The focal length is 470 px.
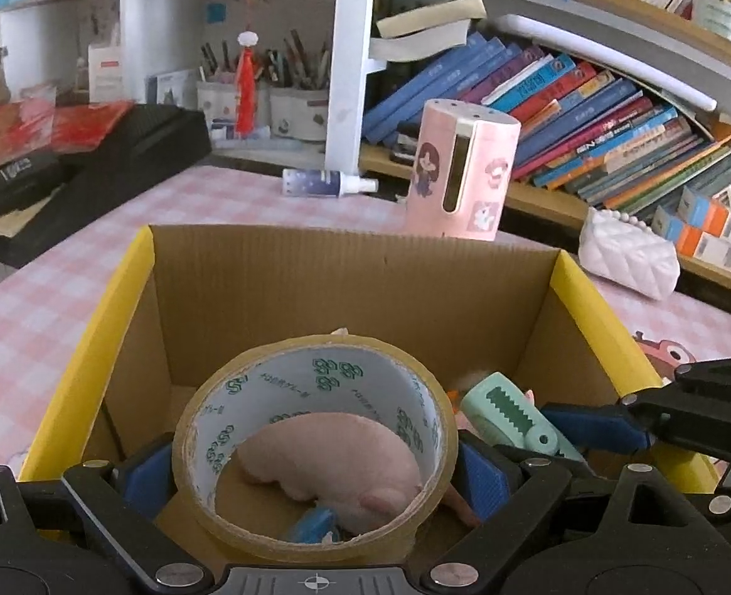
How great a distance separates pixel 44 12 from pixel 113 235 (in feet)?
2.598

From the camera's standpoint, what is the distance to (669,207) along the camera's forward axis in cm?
53.8

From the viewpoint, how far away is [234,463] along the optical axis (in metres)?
0.243

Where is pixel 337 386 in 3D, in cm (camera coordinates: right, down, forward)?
(-1.0, 3.2, 16.8)

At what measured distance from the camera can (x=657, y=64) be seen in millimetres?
510

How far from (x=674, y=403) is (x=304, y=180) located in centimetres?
48.1

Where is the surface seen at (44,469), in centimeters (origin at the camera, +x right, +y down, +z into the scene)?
(-9.2, 4.9, 10.6)

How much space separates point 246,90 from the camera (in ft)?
1.816

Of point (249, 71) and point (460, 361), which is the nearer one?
point (460, 361)

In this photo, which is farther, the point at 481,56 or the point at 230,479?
the point at 481,56

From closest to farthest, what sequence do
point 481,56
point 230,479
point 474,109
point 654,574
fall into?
point 654,574
point 230,479
point 474,109
point 481,56

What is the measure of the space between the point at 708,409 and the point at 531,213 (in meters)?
0.474

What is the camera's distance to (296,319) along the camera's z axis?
26.3 cm

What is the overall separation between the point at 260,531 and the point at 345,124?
1.563 feet

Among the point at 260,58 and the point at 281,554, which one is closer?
the point at 281,554

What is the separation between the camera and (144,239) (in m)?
0.210

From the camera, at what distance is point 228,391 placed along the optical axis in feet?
0.478

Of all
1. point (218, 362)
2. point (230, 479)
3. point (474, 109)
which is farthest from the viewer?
point (474, 109)

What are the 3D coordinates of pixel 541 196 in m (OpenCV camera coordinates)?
(0.234, -0.134, 0.581)

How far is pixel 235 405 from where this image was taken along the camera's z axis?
0.492 feet

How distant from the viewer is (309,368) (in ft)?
0.533

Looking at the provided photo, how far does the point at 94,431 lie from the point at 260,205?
16.17 inches

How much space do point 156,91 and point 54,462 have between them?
78.8 centimetres
